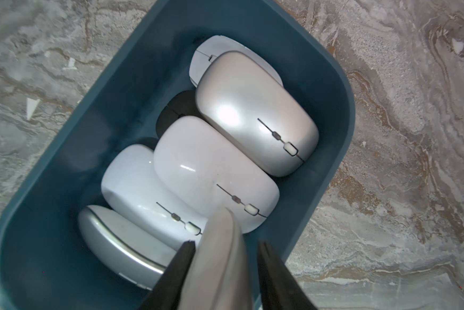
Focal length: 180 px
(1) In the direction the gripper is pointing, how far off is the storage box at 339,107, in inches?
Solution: Looks like 3.2 inches.
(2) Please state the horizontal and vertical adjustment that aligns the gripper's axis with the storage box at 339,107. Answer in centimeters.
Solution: Shift 9.0 centimeters right and 5.1 centimeters up.
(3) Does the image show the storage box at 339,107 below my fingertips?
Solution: No.
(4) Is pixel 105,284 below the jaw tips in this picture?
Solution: Yes.
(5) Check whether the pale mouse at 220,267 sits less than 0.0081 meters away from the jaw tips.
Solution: No.
